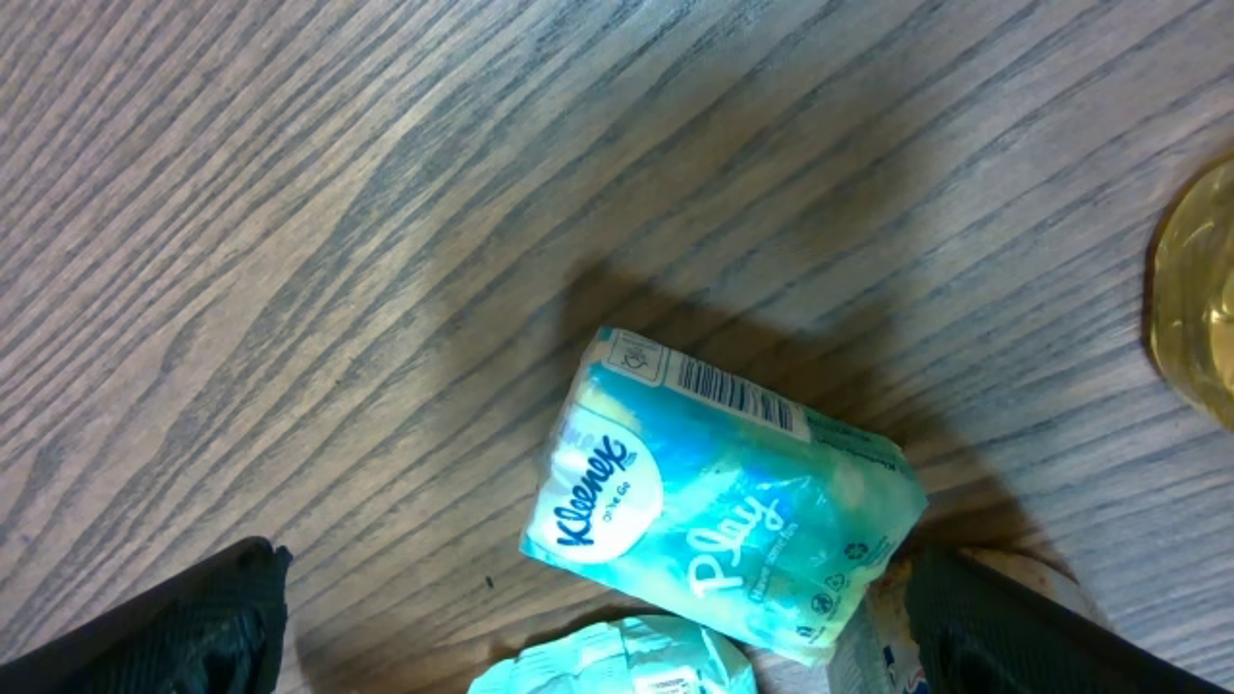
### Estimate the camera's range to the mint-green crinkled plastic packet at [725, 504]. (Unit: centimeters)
I'd say 12.7 cm.

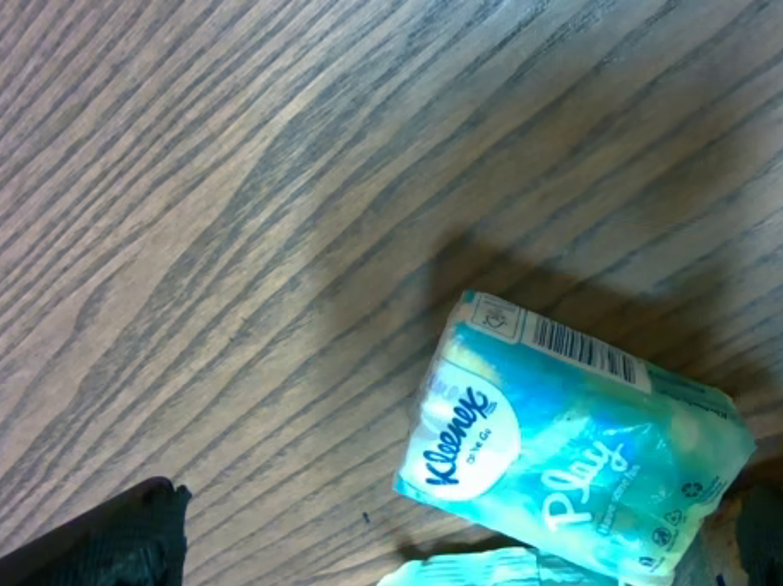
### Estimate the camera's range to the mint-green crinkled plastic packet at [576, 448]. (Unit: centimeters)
I'd say 12.7 cm.

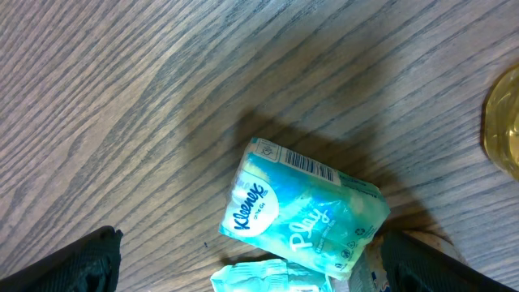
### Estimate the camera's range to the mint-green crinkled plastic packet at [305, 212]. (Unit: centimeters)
I'd say 12.7 cm.

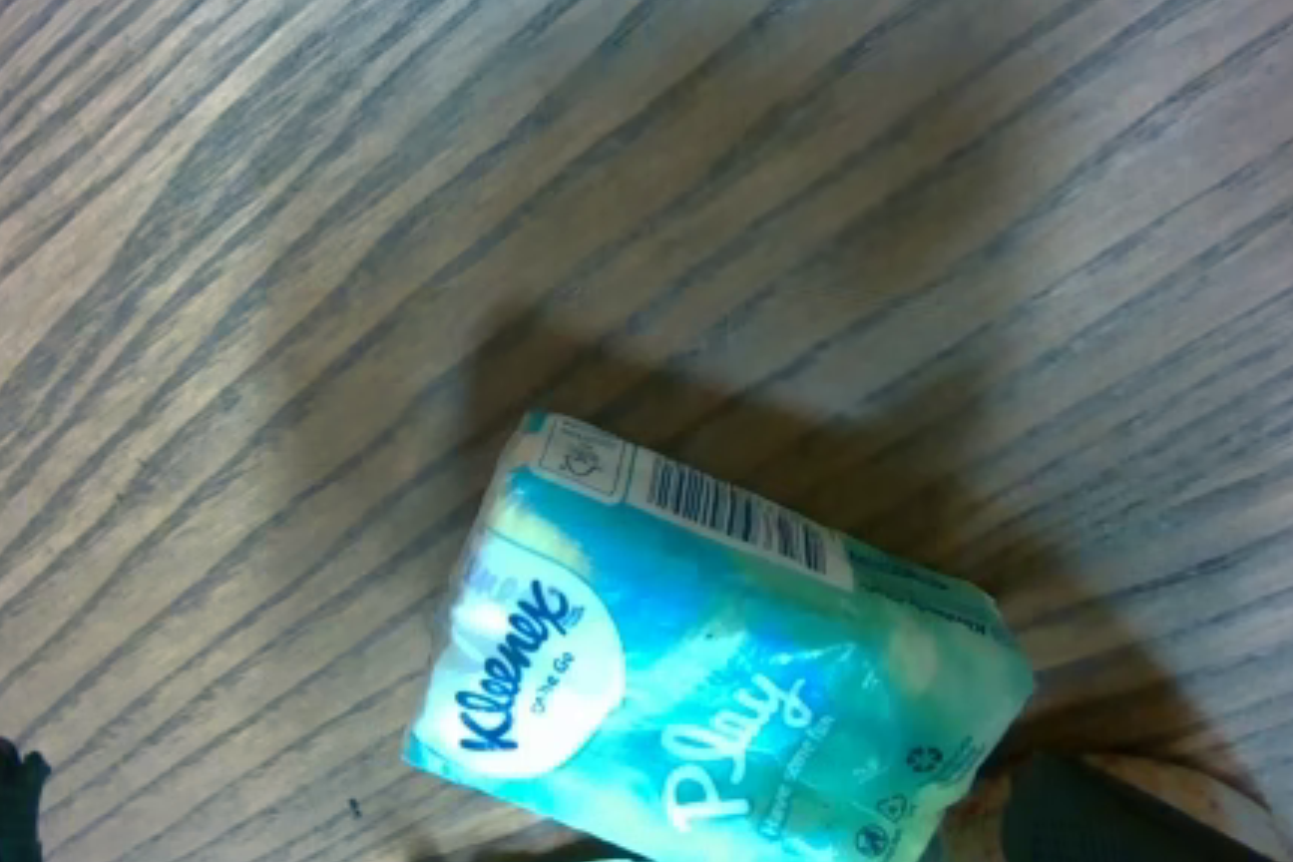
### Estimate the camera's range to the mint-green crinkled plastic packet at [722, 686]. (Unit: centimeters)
I'd say 12.7 cm.

